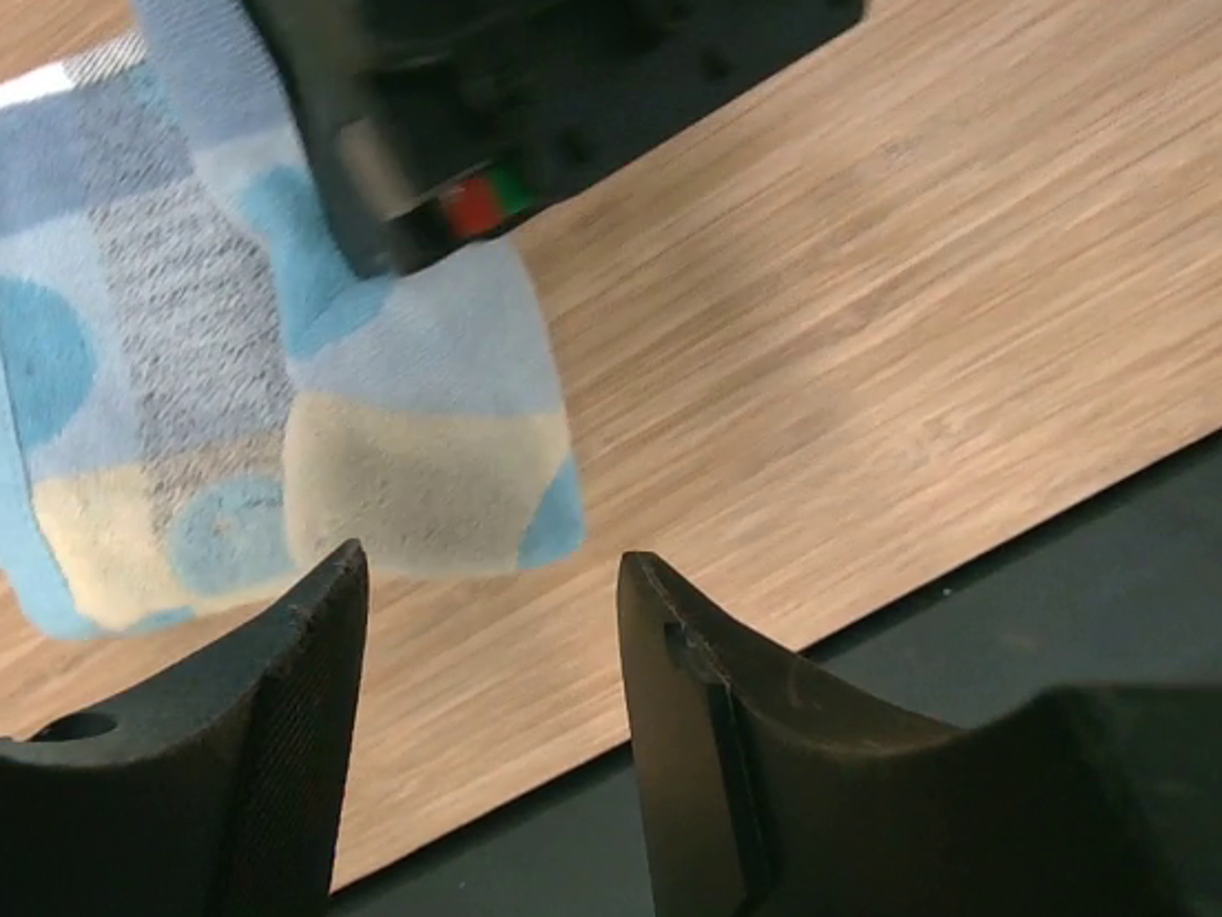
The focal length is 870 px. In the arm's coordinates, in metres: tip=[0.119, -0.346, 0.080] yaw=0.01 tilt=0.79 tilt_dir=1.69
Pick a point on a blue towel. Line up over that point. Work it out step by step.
Blue towel: at (191, 406)
Where the gripper would land: (530, 518)
Offset right in the picture ~ -0.080 m
Offset up in the picture ~ 0.027 m
Picture right, in the arm's axes = (cos(yaw), sin(yaw)) = (cos(0.01), sin(0.01)) = (1.000, 0.010)
Picture up, in the arm's axes = (-sin(yaw), cos(yaw)) = (-0.010, 1.000)
Move = offset right * picture right + offset up * picture up = -0.080 * (1.000, 0.010) + 0.027 * (-0.010, 1.000) = (-0.080, 0.026) m
Target = tip + move = (0.119, -0.346) + (-0.080, 0.026) = (0.039, -0.320) m
Length of the move = sqrt((-0.080)**2 + 0.026**2) = 0.084 m
Lined up already (within 0.02 m)? 0.084 >= 0.02, so no
